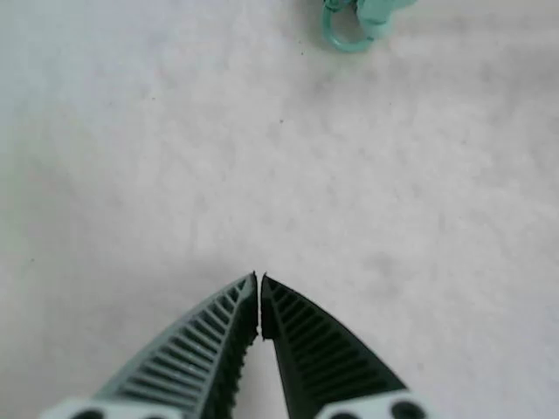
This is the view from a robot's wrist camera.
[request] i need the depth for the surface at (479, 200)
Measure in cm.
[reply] 18.8
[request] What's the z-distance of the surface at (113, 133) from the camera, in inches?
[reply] 8.3
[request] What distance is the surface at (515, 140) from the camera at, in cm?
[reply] 19.1
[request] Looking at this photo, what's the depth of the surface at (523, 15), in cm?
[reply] 19.9
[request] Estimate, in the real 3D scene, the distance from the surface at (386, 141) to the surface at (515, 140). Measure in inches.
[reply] 2.4
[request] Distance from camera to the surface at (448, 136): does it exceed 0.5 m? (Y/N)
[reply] N
